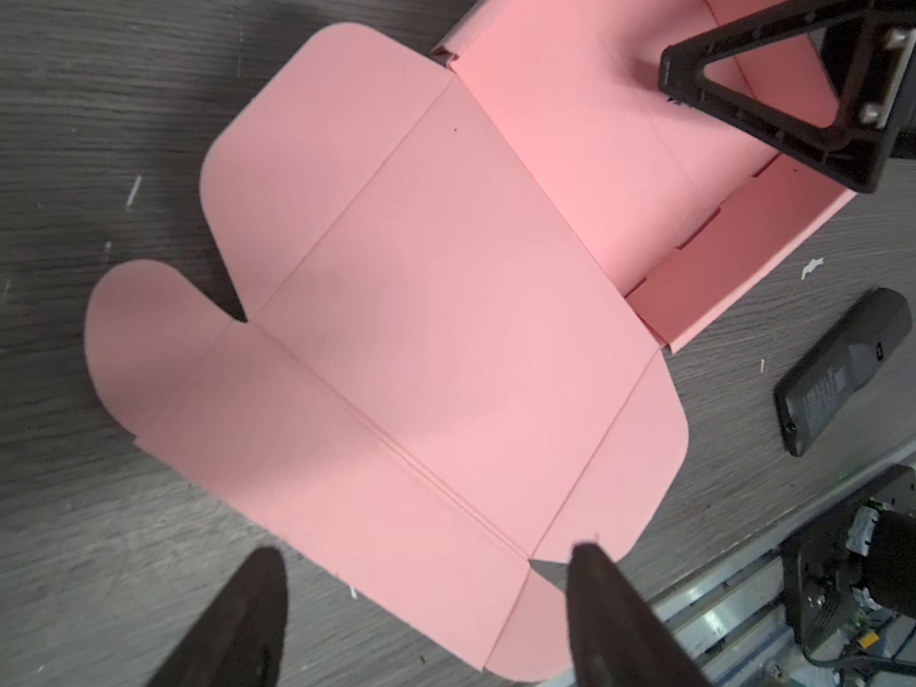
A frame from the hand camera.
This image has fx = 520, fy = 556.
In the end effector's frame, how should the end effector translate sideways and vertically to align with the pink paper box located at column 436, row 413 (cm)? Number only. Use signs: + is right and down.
(1, 3)
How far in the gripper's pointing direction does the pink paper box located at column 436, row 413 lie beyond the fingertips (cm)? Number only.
8
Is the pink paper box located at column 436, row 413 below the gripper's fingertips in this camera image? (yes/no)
No.
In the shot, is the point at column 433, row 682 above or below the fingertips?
Below.
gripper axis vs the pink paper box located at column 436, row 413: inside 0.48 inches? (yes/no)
No.
